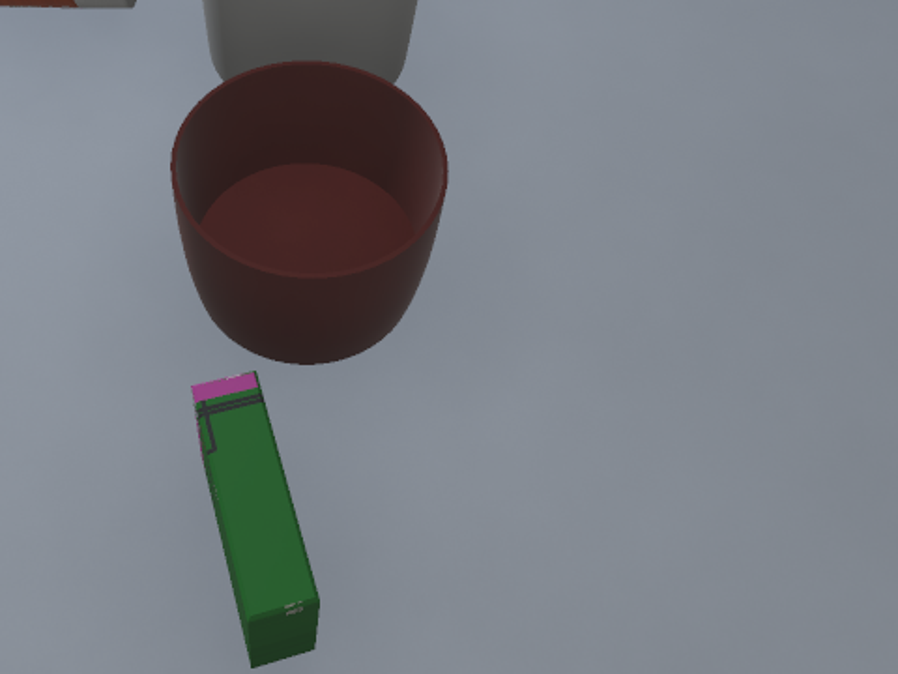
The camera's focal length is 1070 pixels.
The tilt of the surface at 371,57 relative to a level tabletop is 88 deg.
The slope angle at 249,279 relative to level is 90 deg.
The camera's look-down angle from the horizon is 59 deg.
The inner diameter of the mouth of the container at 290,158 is 6.2 cm.
